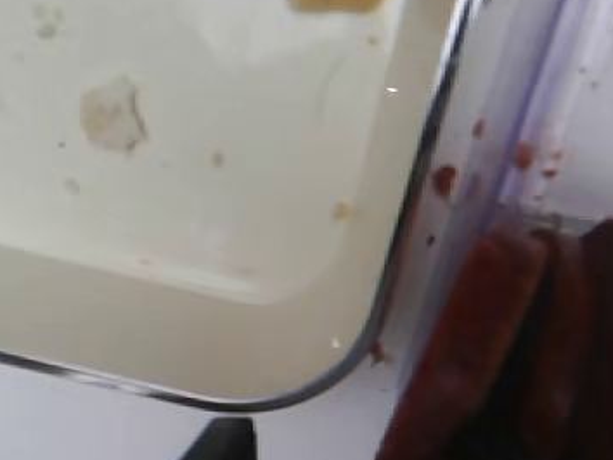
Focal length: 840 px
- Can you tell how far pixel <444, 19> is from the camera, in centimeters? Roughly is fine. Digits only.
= 14
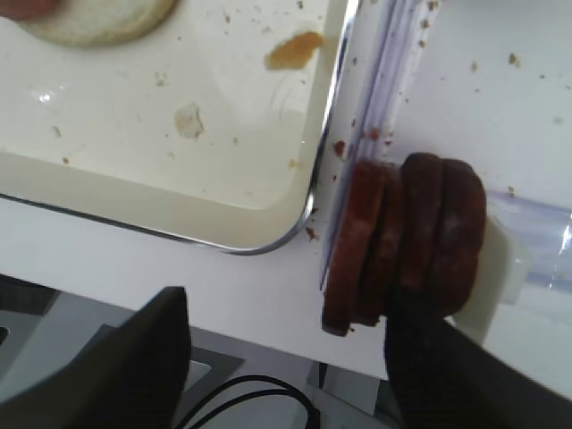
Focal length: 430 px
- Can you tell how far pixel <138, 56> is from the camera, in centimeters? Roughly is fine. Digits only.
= 18
